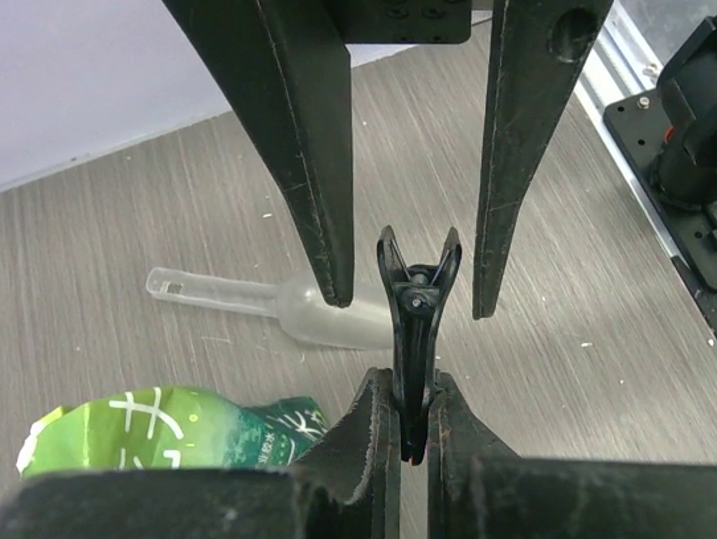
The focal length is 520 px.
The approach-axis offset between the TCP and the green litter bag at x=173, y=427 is 0.04 meters.
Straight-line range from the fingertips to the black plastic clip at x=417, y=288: 0.03 meters.
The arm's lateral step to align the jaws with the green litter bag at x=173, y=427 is 0.12 meters to the left.
